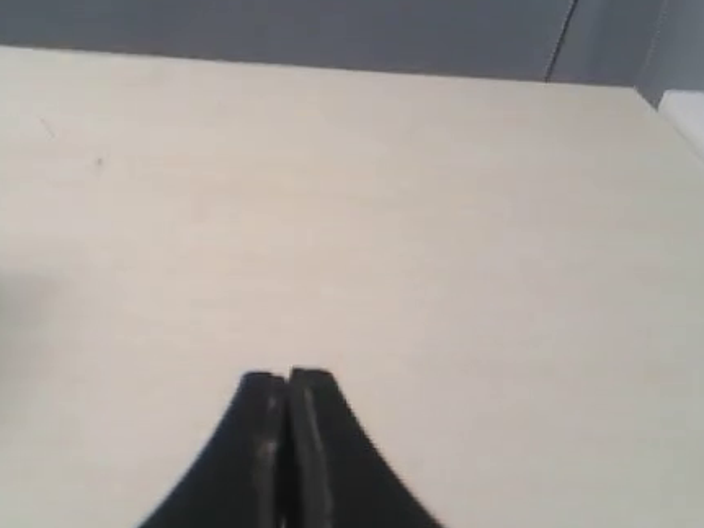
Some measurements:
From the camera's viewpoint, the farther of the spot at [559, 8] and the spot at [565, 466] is the spot at [559, 8].
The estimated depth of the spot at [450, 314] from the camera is 43.6 centimetres.
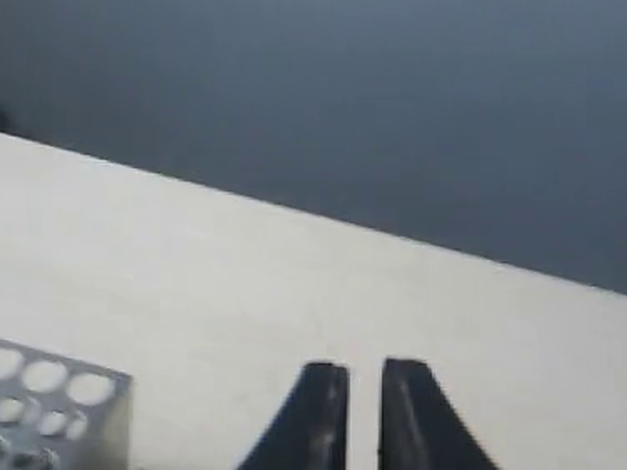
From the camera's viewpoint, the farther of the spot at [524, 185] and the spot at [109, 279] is the spot at [524, 185].
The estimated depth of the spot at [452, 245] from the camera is 104.6 centimetres.
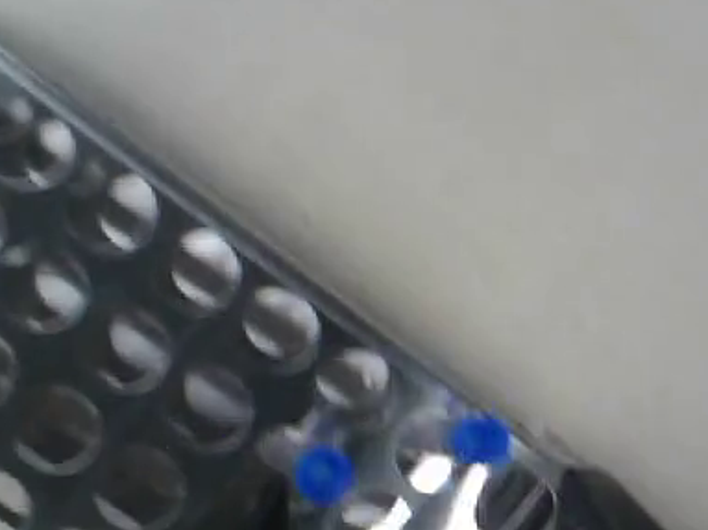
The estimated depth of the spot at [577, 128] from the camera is 31.6 centimetres.
